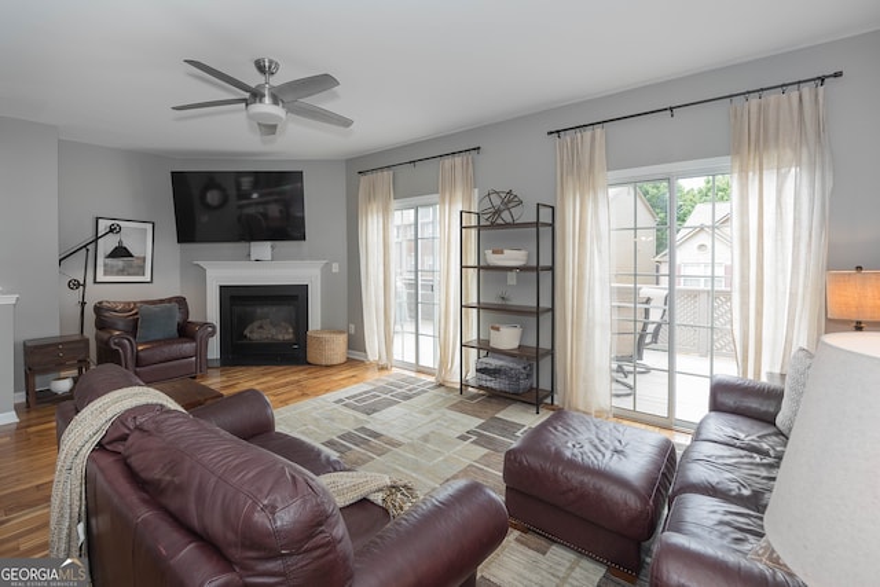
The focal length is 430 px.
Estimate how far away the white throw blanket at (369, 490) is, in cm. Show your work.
Opposite edges: (316, 477), (418, 497)
Physical size ≈ 39.0 cm
Apparent size = √((418 - 316)² + (497 - 477)²) = 104 px
Depth = focal length × physical size / apparent size = 430 × 39.0 / 104 = 161.2 cm
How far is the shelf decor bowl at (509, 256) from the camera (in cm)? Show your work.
Opposite edges: (485, 257), (528, 257)
Physical size ≈ 40.0 cm
Apparent size = 528 - 485 = 43 px
Depth = focal length × physical size / apparent size = 430 × 40.0 / 43 = 400.0 cm
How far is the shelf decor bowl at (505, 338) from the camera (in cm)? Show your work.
Opposite edges: (489, 337), (521, 337)
Physical size ≈ 30.8 cm
Apparent size = 521 - 489 = 32 px
Depth = focal length × physical size / apparent size = 430 × 30.8 / 32 = 413.9 cm
